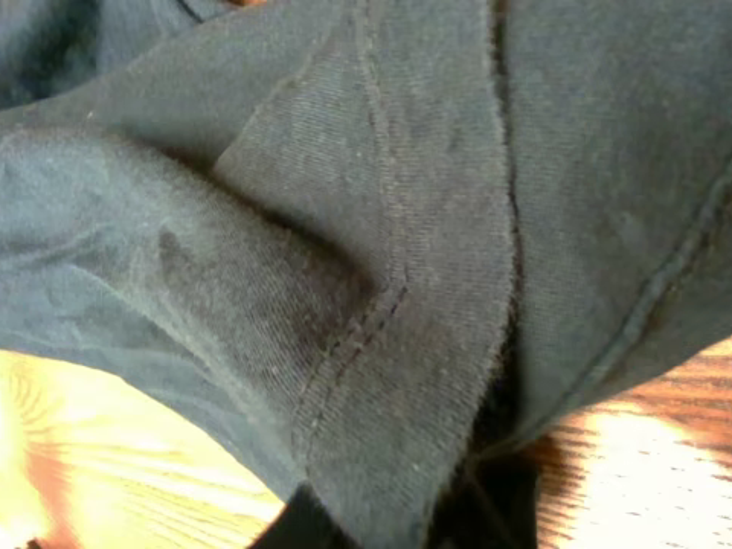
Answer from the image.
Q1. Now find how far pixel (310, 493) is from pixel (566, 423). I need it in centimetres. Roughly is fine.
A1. about 6 cm

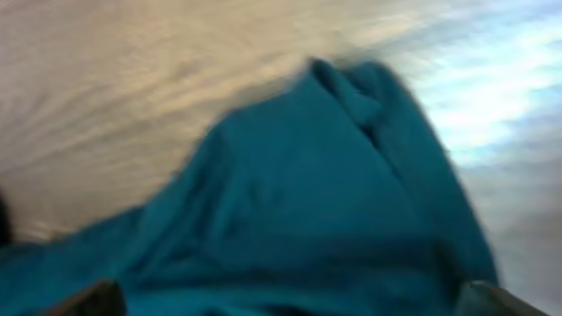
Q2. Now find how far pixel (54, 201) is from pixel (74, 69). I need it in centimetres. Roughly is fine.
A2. about 12 cm

